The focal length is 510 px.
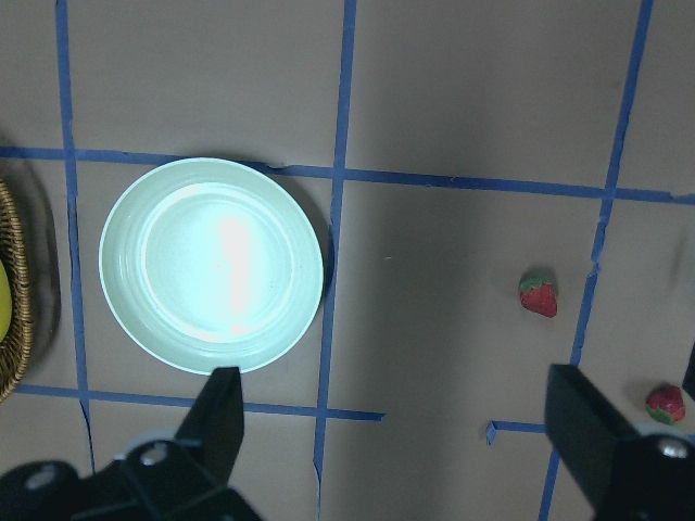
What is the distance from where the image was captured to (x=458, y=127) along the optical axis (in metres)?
0.43

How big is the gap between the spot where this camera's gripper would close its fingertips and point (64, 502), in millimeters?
94

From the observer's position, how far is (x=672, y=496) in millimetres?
87

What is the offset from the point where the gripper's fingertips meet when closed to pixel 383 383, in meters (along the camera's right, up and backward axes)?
(0.015, -0.083, -0.334)

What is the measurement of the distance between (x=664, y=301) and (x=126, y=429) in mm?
536

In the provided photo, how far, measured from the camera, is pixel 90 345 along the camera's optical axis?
0.49 metres

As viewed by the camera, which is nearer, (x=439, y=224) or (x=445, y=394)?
(x=439, y=224)

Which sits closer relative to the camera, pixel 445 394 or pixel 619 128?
pixel 619 128

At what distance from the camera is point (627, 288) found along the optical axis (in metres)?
0.47

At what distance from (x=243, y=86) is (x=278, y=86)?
0.097 feet

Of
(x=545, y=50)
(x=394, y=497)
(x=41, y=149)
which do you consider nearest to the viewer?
(x=545, y=50)

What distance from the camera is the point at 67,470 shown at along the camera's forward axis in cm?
9.8

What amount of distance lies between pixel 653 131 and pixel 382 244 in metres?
0.25

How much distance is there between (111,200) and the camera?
0.45 metres

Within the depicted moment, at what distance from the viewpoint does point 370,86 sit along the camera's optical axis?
1.399 feet

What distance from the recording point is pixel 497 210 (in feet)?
1.48

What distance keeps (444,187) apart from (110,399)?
0.39 metres

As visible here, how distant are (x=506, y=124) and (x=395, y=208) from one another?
0.12m

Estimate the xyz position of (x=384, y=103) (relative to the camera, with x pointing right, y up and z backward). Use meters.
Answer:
(0.024, 0.131, -0.430)

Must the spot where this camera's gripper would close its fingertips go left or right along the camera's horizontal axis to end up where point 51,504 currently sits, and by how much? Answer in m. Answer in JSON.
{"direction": "left", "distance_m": 0.064}

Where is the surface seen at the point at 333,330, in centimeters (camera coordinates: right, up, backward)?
(-2.1, -6.8, -48.1)

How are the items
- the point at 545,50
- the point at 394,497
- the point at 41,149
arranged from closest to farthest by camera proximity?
the point at 545,50 < the point at 41,149 < the point at 394,497

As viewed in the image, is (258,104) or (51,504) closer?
(51,504)

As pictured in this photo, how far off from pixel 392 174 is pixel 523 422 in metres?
0.28

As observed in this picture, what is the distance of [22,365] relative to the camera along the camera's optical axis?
17.91 inches

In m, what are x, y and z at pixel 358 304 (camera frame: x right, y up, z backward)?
(0.002, -0.043, -0.474)

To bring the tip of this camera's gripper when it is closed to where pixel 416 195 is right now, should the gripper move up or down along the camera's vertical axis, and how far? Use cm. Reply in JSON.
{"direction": "up", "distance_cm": 9.4}
